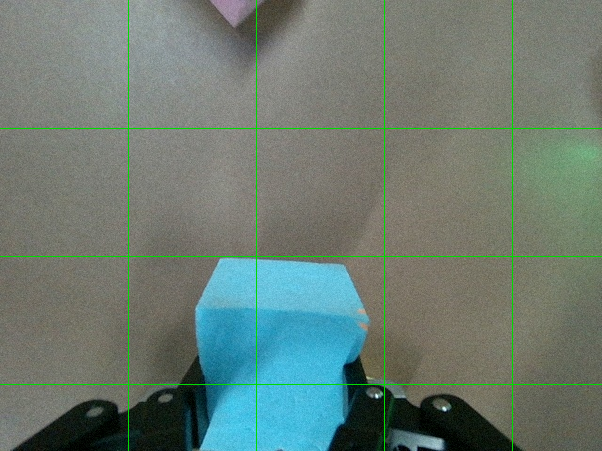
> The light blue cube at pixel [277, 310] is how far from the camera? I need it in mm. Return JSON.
{"estimate_mm": 122}
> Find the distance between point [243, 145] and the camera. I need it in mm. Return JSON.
{"estimate_mm": 237}
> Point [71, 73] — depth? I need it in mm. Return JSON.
{"estimate_mm": 204}
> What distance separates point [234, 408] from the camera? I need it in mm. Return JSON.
{"estimate_mm": 129}
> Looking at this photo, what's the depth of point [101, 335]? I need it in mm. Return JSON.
{"estimate_mm": 236}
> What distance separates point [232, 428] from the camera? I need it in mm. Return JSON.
{"estimate_mm": 130}
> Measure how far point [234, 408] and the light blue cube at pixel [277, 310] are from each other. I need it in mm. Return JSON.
{"estimate_mm": 40}
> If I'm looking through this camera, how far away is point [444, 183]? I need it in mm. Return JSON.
{"estimate_mm": 283}
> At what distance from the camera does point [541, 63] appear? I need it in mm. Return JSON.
{"estimate_mm": 286}
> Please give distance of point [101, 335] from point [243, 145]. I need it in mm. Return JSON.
{"estimate_mm": 155}
